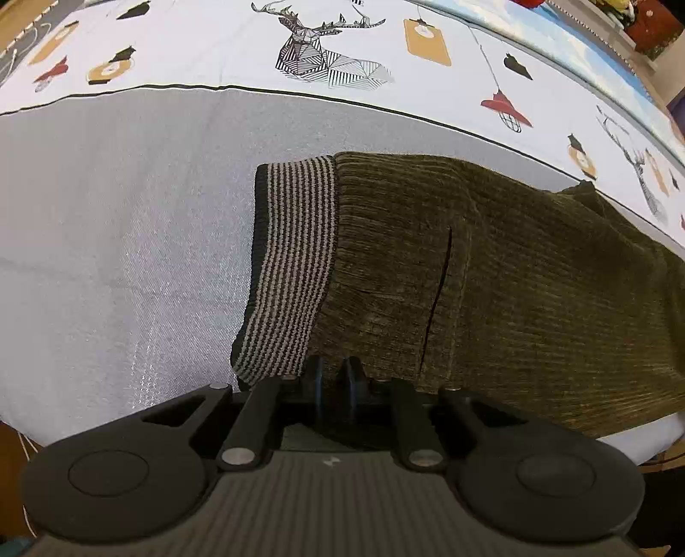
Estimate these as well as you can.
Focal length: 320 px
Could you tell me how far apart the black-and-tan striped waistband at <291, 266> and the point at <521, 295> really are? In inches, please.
Estimated: 5.9 inches.

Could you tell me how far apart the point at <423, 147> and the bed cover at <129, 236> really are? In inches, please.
Estimated: 9.9 inches.

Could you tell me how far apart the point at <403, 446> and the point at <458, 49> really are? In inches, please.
Estimated: 19.1 inches.

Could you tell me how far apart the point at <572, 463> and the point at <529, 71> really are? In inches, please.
Estimated: 22.5 inches.

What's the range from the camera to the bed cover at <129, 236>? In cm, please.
Roughly 19.5 centimetres.

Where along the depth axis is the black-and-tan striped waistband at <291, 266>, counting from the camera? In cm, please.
That's 15.8 centimetres.

